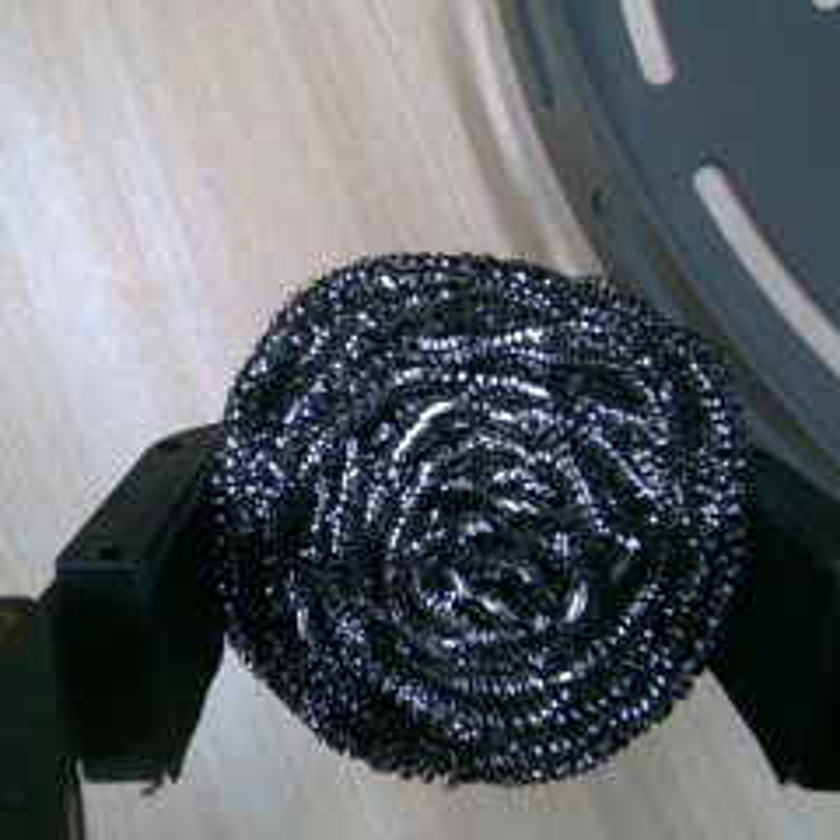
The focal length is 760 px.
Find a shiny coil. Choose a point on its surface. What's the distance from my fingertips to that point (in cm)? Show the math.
Where the fingertips would meet: at (436, 463), depth ≈ 11.2 cm
Shiny coil: at (484, 463), depth ≈ 7.0 cm
Forward = object depth - fingertip depth = 7.0 - 11.2 = -4.2 cm
Right of the fingertips ≈ 0.1 cm
Down from the fingertips ≈ -0.2 cm
Total distance = sqrt(forward^2 + right^2 + down^2) = sqrt((-4.2)^2 + 0.1^2 + (-0.2)^2) = 4.2 cm
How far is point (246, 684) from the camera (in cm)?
18.3
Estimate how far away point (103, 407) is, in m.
0.18
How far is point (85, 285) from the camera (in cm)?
18.5
